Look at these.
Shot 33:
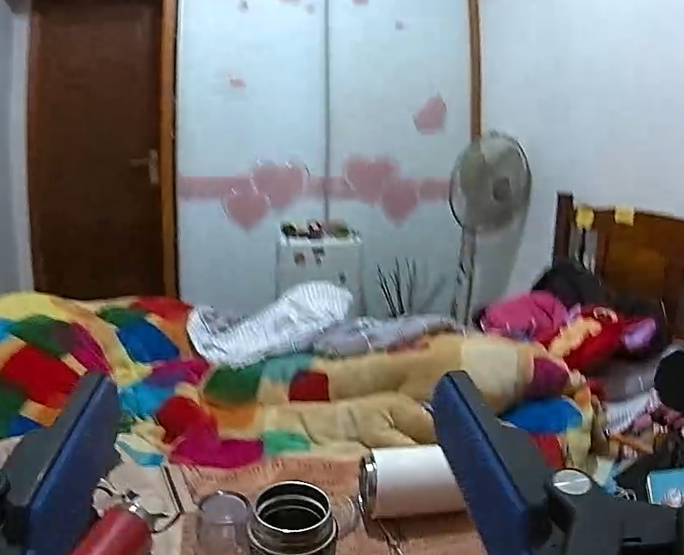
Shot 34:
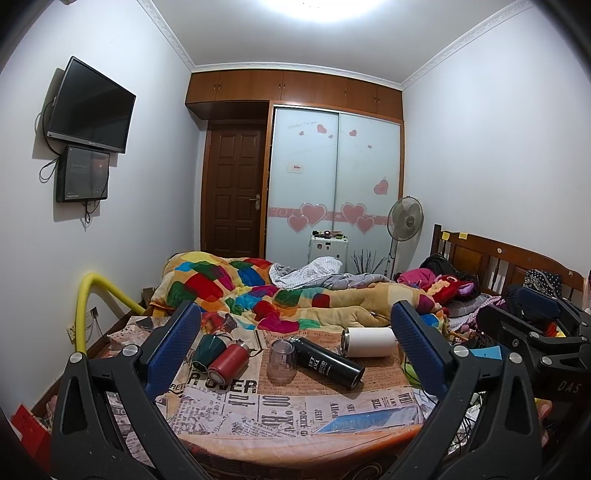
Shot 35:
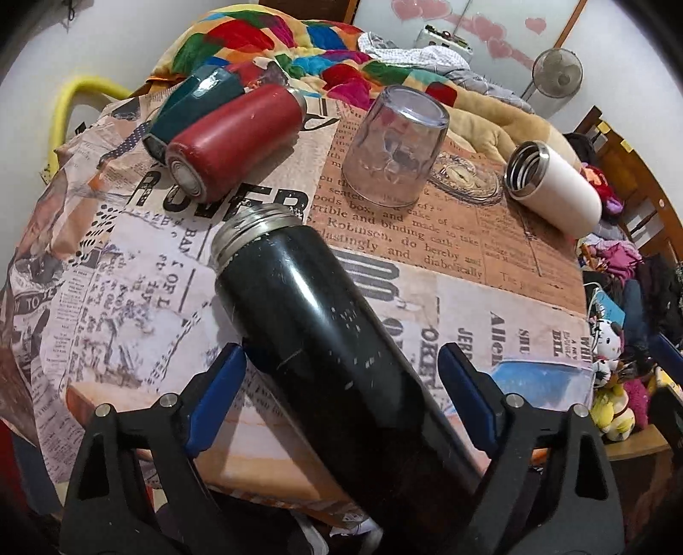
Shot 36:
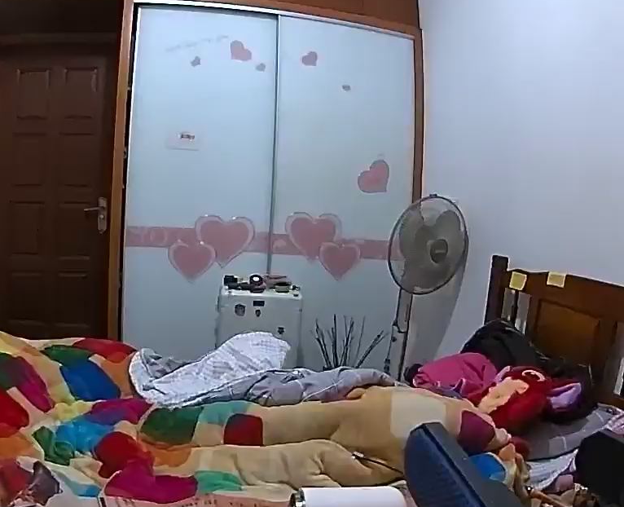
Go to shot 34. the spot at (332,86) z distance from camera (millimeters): 2150
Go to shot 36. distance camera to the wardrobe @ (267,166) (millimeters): 2449
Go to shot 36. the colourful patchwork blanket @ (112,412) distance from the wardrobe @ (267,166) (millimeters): 1659
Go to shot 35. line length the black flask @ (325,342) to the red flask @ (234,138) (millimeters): 149
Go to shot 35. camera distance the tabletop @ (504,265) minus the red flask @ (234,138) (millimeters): 63
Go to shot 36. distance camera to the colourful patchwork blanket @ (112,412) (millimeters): 1002
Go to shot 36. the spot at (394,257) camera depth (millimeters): 2105
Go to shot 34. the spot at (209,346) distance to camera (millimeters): 481
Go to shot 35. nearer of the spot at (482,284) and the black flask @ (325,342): black flask @ (325,342)
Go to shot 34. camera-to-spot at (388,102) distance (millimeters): 2211
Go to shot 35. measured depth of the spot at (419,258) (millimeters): 197
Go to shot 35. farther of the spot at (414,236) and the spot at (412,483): spot at (414,236)
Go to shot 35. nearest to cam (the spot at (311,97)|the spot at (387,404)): spot at (387,404)
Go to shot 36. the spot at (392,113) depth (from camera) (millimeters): 2609
